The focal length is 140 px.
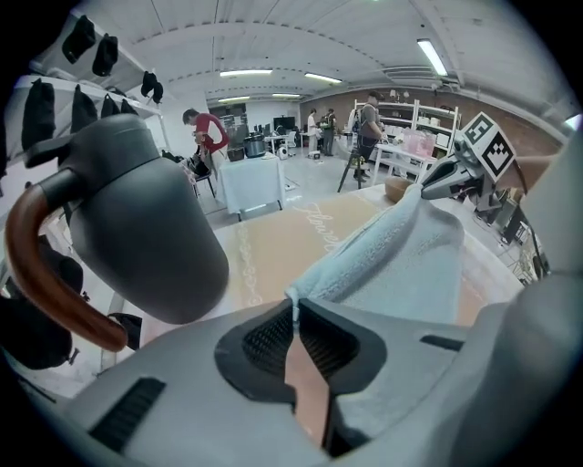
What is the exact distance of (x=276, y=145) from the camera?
4649 mm

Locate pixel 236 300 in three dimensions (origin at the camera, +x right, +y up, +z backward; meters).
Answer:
(-0.073, -0.091, -0.162)

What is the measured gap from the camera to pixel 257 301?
16.2cm

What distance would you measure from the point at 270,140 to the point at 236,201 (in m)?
4.28

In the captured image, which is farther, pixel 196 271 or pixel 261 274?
pixel 261 274

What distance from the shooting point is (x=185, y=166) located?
164.8cm

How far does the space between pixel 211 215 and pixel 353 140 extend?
4.75m

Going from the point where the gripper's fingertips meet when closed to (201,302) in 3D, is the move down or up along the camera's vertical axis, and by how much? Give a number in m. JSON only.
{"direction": "down", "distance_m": 0.029}

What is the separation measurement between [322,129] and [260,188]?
4238mm

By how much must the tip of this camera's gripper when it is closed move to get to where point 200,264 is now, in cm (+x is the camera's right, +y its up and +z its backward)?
(-10.6, 1.7, -2.0)

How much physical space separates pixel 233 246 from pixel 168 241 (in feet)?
0.49

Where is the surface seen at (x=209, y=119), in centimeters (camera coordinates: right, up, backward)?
(-120.2, 162.1, -147.4)

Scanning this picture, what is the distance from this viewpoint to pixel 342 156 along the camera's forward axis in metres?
1.86

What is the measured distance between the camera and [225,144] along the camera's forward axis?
1.86 meters

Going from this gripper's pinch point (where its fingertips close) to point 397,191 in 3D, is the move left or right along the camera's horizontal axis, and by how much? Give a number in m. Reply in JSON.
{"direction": "right", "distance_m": 0.266}

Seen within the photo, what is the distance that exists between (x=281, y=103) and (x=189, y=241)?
736.0 cm

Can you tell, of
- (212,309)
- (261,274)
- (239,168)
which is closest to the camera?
(212,309)

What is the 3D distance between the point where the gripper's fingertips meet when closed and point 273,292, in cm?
7.6

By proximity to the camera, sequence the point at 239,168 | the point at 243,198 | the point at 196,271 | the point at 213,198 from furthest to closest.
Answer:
the point at 213,198 → the point at 243,198 → the point at 239,168 → the point at 196,271

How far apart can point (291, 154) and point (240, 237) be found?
5373mm

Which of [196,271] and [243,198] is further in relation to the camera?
[243,198]

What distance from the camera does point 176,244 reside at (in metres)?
0.10

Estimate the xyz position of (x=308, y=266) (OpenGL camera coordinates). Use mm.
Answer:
(24, -54, -202)

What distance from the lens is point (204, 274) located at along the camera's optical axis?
13.4cm

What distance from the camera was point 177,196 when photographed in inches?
4.00

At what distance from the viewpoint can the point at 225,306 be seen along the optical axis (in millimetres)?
154

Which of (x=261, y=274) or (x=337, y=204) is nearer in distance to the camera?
(x=261, y=274)
